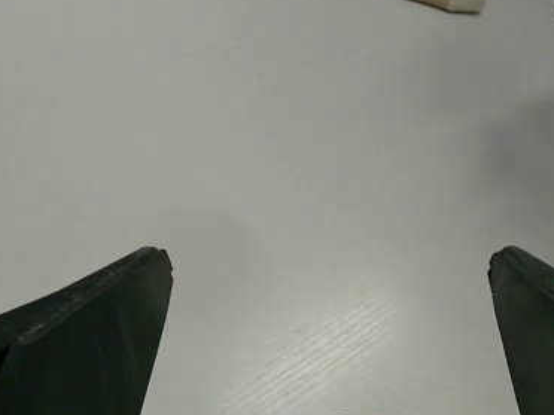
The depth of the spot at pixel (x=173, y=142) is 48.8 centimeters.
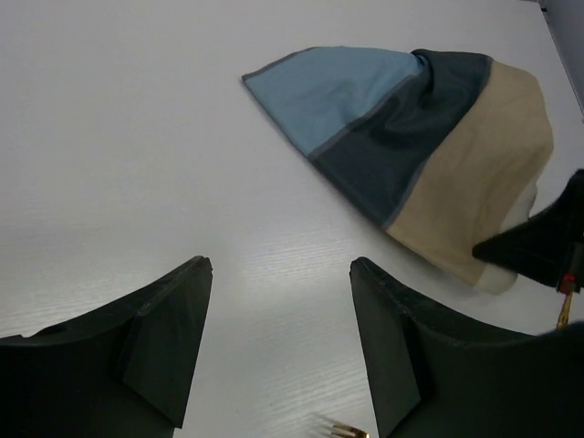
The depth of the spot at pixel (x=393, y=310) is 9.0 centimeters.
